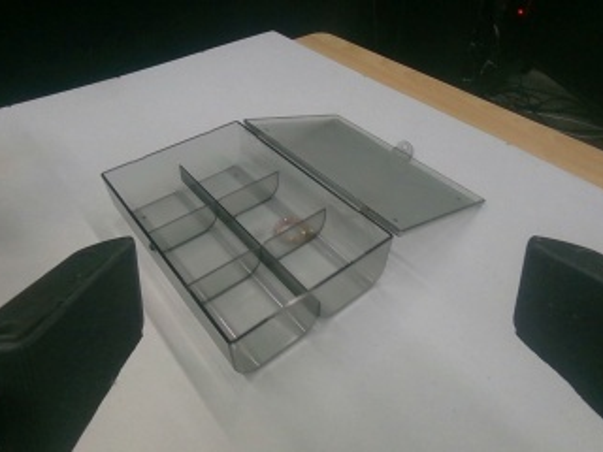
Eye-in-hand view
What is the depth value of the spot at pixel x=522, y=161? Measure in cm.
The spot at pixel x=522, y=161 sits about 39.8 cm away.
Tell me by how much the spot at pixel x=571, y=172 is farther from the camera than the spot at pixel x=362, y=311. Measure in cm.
Around 13.0 cm deeper.
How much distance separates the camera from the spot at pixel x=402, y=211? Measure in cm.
That's 34.4 cm.
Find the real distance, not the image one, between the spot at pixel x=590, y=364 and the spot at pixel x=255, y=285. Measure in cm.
Roughly 22.8 cm in a straight line.
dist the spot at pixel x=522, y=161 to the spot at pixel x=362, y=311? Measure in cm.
approx 24.2 cm
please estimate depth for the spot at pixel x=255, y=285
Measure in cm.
Maybe 28.5 cm.
